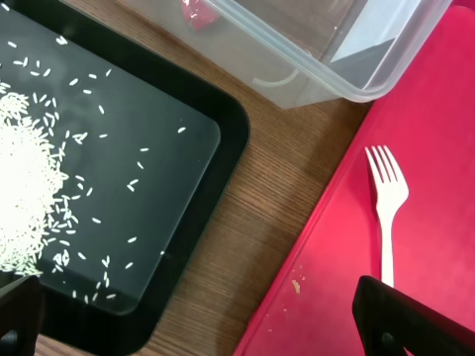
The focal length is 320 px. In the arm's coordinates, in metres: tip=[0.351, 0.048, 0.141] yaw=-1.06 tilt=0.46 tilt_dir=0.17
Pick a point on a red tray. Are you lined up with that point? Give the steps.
Red tray: pixel (443, 120)
Spot straight below the gripper: (167, 219)
Error right in the picture ≈ 0.241 m
Error up in the picture ≈ 0.083 m
Picture right, in the arm's axes = (cos(yaw), sin(yaw)) = (cos(-1.06), sin(-1.06)) = (0.489, -0.872)
Picture up, in the arm's axes = (-sin(yaw), cos(yaw)) = (0.872, 0.489)
Move = error right × picture right + error up × picture up = 0.241 × (0.489, -0.872) + 0.083 × (0.872, 0.489) = (0.190, -0.170) m
New position = tip + move = (0.351, 0.048) + (0.190, -0.170) = (0.541, -0.122) m
Length of the move = √(0.190² + (-0.170)²) = 0.255 m
Lined up (within 0.02 m)? 0.255 ≥ 0.02, so no
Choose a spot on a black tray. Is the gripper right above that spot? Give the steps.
Black tray: pixel (107, 327)
Spot straight below the gripper: (167, 219)
Error right in the picture ≈ -0.043 m
Error up in the picture ≈ -0.075 m
Picture right, in the arm's axes = (cos(yaw), sin(yaw)) = (cos(-1.06), sin(-1.06)) = (0.489, -0.872)
Picture up, in the arm's axes = (-sin(yaw), cos(yaw)) = (0.872, 0.489)
Move = error right × picture right + error up × picture up = -0.043 × (0.489, -0.872) + (-0.075) × (0.872, 0.489) = (-0.086, 0.001) m
New position = tip + move = (0.351, 0.048) + (-0.086, 0.001) = (0.265, 0.049) m
Length of the move = √((-0.086)² + 0.001²) = 0.086 m
Lined up (within 0.02 m)? 0.086 ≥ 0.02, so no
